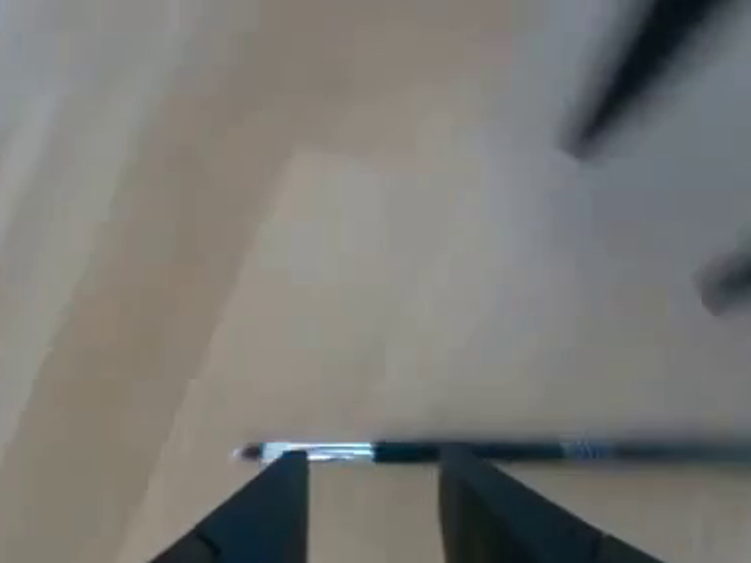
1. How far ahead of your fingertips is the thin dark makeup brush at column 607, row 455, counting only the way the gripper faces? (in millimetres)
43 mm
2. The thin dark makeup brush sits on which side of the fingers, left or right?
Right
